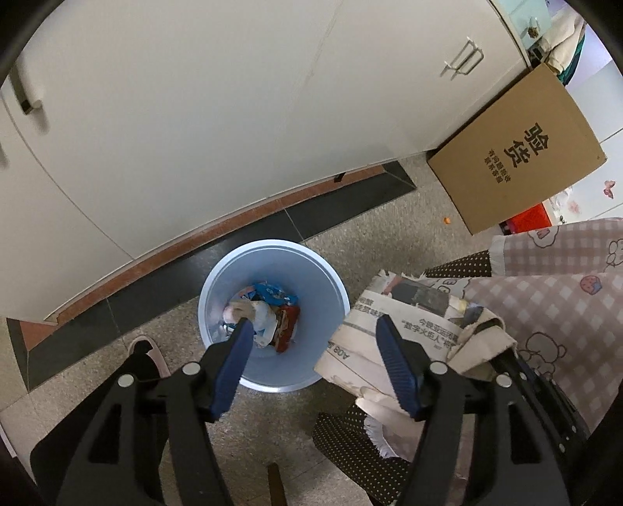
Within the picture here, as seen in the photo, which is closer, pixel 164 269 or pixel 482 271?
pixel 482 271

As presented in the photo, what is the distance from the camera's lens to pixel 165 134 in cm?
23.1

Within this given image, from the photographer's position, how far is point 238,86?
0.230 m

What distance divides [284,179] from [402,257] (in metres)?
0.487

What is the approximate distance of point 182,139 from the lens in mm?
260

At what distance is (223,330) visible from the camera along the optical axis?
506 millimetres

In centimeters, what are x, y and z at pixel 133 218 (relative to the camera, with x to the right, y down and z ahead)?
(-32.2, -7.4, 33.5)

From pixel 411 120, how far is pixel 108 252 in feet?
2.733

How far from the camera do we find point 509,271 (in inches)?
11.49

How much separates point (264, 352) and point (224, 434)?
27.0 centimetres

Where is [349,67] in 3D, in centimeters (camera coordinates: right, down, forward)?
(5.6, -30.0, 28.1)

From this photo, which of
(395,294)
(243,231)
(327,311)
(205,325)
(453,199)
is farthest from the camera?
(453,199)

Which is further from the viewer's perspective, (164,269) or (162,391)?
(164,269)

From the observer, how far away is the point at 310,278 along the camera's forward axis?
45.8cm

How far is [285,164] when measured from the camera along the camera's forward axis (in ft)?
1.644

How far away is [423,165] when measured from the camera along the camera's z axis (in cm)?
101.3

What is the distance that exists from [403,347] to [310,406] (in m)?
0.603

